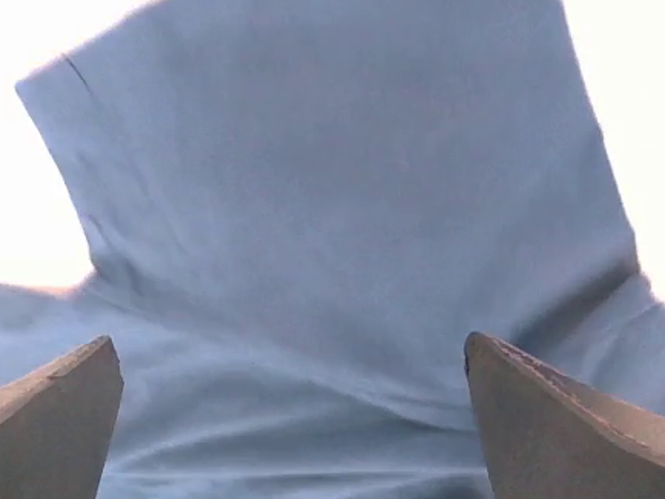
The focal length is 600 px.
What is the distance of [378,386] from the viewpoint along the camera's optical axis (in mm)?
234

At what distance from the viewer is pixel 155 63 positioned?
0.710ft

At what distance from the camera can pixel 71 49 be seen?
0.724 feet

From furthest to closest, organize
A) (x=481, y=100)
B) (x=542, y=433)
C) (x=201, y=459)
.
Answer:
(x=201, y=459) → (x=481, y=100) → (x=542, y=433)

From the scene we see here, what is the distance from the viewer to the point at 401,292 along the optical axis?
0.225m

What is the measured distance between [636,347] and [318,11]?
170 mm

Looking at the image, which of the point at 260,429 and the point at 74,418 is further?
the point at 260,429

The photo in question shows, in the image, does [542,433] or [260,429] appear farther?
[260,429]

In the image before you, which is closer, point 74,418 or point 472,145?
point 74,418

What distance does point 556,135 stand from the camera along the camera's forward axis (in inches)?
8.19

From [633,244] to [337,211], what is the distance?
0.106 meters

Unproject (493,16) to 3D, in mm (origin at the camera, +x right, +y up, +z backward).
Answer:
(52, 76, -199)

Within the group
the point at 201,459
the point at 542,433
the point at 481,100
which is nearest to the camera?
the point at 542,433

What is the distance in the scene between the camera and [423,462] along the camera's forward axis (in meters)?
0.240

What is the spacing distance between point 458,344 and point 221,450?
10.8cm

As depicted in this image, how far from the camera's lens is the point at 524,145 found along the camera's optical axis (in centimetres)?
20.9

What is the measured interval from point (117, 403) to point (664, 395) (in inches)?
7.81

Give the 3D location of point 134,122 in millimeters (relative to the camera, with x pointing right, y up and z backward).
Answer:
(-74, 48, -220)

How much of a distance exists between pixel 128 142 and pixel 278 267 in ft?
0.243

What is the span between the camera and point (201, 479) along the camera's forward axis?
0.251m

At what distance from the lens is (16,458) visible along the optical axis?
0.293ft

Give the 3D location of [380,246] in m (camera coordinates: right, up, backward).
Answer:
(0.018, 0.001, -0.222)

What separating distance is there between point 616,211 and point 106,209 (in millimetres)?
188
